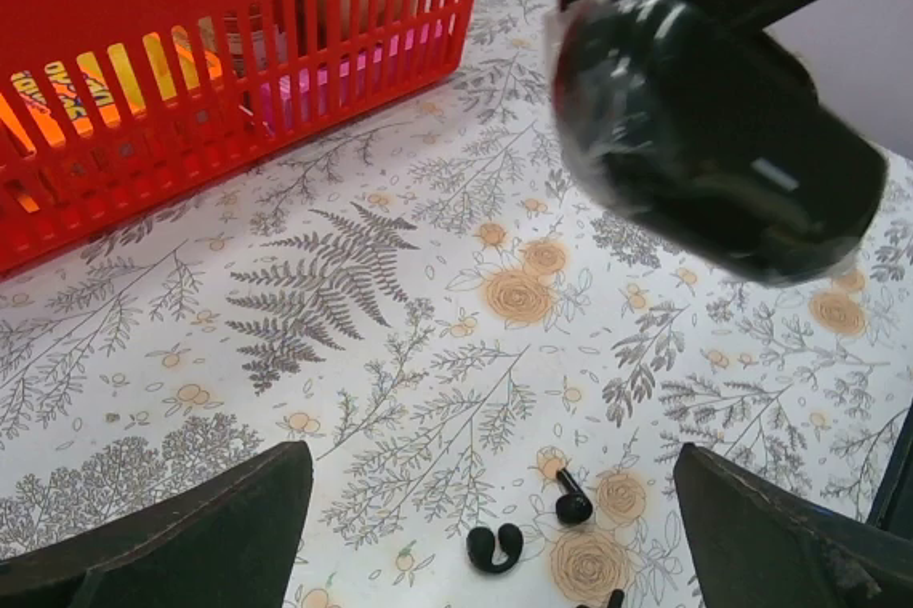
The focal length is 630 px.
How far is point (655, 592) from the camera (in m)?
0.30
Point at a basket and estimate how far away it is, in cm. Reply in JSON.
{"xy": [140, 96], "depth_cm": 34.6}
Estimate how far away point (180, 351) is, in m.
0.34
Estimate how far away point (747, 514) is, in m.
0.11
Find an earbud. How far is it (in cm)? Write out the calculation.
Position in the image: (510, 538)
Edge pixels: (469, 552), (523, 546)
Span in the image = sqrt((523 - 469)^2 + (552 - 546)^2) = 54 px
Real span ≈ 2.6 cm
Distance from the camera = focal length * real span / span in the image = 630 * 2.6 / 54 = 30.3 cm
